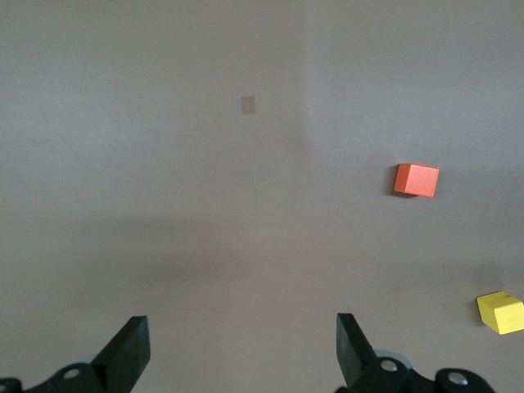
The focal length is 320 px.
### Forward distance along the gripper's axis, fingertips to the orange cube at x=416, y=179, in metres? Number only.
0.354

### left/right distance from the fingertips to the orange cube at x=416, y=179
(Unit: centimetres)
25.5 right

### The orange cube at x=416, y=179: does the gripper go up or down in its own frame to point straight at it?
up

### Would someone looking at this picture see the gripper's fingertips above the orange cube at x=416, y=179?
no

